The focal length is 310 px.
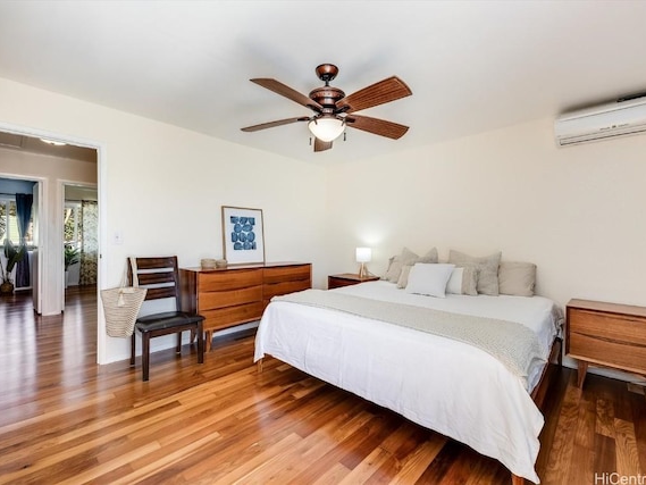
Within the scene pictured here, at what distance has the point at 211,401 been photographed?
230 cm

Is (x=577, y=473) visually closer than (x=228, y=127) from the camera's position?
Yes

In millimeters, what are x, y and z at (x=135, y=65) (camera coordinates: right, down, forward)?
(-1303, -1233, 2199)

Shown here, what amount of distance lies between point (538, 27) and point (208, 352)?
3.65 m

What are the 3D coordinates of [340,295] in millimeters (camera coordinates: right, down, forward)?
(153, 475, 2802)

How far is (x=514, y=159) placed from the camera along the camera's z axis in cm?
328

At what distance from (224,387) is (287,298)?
0.86m

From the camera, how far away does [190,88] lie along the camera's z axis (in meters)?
2.52

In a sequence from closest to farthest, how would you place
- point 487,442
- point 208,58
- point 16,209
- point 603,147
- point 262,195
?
point 487,442
point 208,58
point 603,147
point 262,195
point 16,209

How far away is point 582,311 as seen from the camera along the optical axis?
8.17ft

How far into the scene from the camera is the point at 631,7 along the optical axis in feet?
5.15

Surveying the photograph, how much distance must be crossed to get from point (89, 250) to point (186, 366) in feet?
20.6

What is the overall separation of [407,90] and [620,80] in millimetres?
1847

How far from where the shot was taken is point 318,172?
5.08 m

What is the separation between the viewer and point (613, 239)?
2739mm

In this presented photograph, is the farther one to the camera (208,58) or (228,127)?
(228,127)

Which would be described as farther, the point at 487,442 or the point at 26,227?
the point at 26,227

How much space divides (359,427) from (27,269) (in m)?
7.96

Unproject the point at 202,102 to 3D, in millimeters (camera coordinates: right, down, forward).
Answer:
(-1062, -1234, 2788)

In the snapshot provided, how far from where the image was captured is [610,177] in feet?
9.06

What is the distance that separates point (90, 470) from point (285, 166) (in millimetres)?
3792

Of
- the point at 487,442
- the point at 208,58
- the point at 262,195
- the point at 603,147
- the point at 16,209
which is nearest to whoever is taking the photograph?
the point at 487,442

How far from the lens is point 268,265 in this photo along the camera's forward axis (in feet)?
12.9
